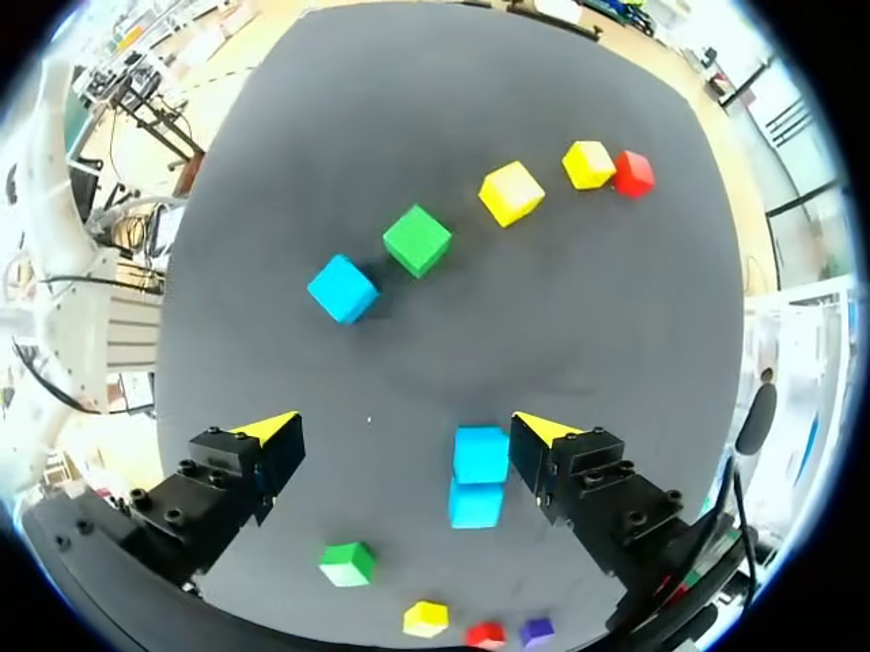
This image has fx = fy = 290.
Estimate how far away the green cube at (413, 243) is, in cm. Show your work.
True span ≈ 3.3 cm
Edge pixels: (397, 260), (437, 221)
Apparent span = sqrt((437 - 397)^2 + (260 - 221)^2) = 56 px
Distance = focal length * true span / apparent span = 290 * 3.3 / 56 = 17.1 cm
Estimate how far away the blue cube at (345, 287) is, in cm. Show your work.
True span ≈ 2.9 cm
Edge pixels: (325, 308), (361, 272)
Apparent span = sqrt((361 - 325)^2 + (308 - 272)^2) = 51 px
Distance = focal length * true span / apparent span = 290 * 2.9 / 51 = 16.5 cm
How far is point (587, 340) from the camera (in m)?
0.186
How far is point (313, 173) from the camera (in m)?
0.200
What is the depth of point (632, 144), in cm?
19.7
